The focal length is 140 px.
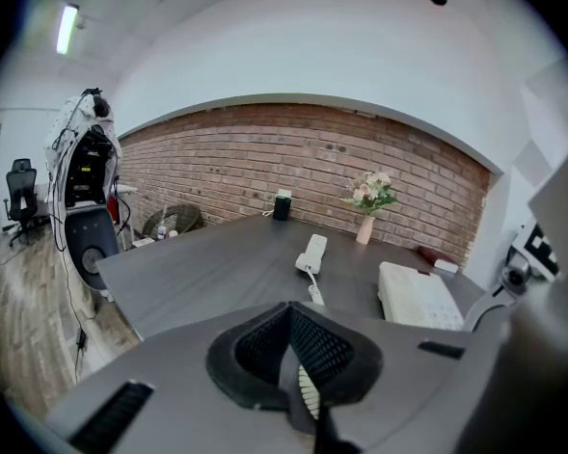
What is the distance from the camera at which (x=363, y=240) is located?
625 millimetres

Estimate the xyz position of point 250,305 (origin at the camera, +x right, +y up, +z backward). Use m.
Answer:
(-0.050, -0.116, -0.197)

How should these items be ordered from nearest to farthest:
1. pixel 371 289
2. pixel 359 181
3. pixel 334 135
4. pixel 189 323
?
pixel 189 323
pixel 371 289
pixel 359 181
pixel 334 135

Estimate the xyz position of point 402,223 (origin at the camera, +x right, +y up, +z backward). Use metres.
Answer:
(0.665, 0.023, -0.679)

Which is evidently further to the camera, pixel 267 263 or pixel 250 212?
pixel 250 212

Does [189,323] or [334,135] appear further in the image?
[334,135]

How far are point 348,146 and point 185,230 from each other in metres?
1.052

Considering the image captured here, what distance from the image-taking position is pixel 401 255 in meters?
0.550

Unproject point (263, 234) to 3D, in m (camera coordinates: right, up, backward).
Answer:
(-0.070, -0.027, -0.500)

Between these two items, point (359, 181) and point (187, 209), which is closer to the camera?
point (359, 181)

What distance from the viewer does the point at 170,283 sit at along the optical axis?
0.190 meters

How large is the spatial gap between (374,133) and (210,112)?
3.775 ft

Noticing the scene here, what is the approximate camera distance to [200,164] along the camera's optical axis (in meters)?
0.992

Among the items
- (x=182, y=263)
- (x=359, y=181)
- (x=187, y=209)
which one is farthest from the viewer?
(x=187, y=209)

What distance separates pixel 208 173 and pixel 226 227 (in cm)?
72.2

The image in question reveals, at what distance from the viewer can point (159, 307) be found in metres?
0.143

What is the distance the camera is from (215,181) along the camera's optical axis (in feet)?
3.202

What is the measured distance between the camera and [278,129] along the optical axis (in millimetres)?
782

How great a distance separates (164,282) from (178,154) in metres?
1.342

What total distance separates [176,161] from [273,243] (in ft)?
4.201

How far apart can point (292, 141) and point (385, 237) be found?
77.0 centimetres

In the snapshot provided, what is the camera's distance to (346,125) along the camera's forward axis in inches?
26.33

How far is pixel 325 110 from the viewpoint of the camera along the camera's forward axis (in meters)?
0.680
